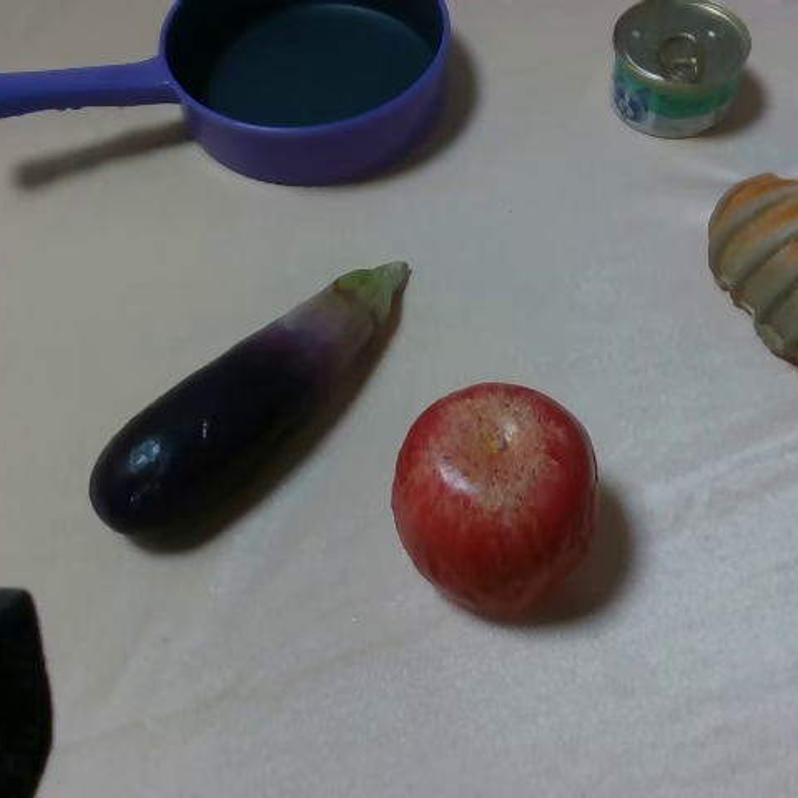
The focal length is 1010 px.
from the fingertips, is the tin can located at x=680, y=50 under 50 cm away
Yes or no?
yes
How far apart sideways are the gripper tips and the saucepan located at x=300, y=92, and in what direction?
Measured left/right from the fingertips, the saucepan located at x=300, y=92 sits 5.7 cm to the left.
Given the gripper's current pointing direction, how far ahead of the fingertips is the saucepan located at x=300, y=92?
Measured along the approach axis, the fingertips are short of the saucepan located at x=300, y=92 by 41.9 cm.
